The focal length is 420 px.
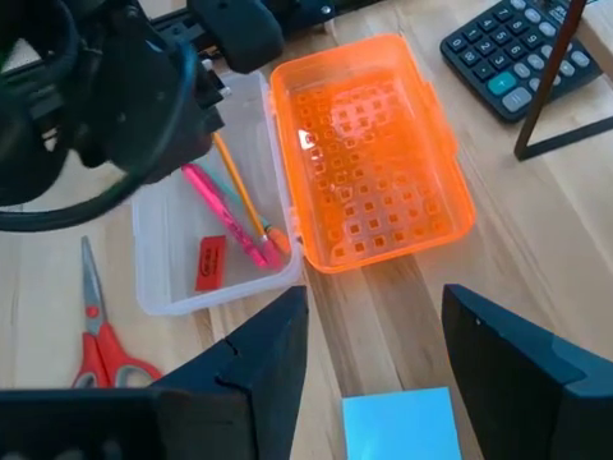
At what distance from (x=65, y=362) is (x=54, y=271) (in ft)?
0.290

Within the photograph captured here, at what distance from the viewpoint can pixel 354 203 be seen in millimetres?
354

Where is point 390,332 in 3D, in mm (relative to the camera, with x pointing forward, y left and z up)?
(310, -64, -78)

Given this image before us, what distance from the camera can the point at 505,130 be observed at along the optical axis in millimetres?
351

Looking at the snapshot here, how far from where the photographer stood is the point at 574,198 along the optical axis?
31.5 cm

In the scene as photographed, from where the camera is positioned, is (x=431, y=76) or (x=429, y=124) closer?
(x=429, y=124)

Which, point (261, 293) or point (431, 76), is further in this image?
point (431, 76)

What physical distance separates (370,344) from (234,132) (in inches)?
9.58

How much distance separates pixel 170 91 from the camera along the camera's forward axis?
0.622 feet

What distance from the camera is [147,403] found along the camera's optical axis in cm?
3.6

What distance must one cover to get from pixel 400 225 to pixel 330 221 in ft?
0.195

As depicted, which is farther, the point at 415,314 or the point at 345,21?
the point at 345,21

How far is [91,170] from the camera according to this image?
0.440 metres

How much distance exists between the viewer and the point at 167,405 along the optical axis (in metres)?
0.038

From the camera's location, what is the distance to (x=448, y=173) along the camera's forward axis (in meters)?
0.331

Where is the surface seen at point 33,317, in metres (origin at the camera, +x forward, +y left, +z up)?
(0.386, 0.241, -0.078)

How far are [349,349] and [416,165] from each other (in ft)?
0.541
